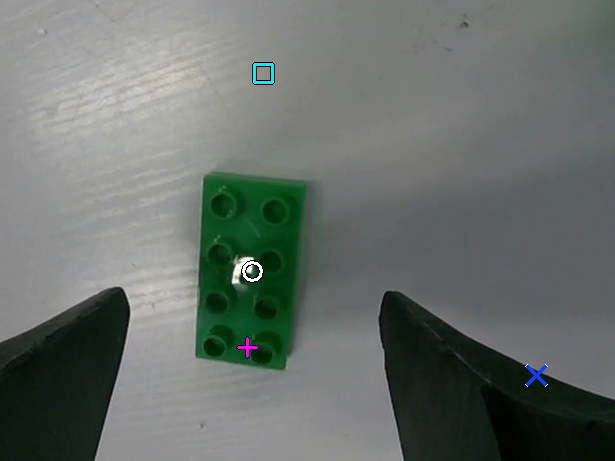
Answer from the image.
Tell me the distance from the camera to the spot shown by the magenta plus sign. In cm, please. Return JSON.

{"value_cm": 17}

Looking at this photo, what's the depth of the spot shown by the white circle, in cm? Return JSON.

{"value_cm": 17}

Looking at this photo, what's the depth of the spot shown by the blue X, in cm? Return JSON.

{"value_cm": 9}

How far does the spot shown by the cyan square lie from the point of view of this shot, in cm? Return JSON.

{"value_cm": 16}

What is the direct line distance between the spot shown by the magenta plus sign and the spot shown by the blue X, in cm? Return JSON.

{"value_cm": 10}

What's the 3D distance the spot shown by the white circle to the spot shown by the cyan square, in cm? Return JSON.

{"value_cm": 6}

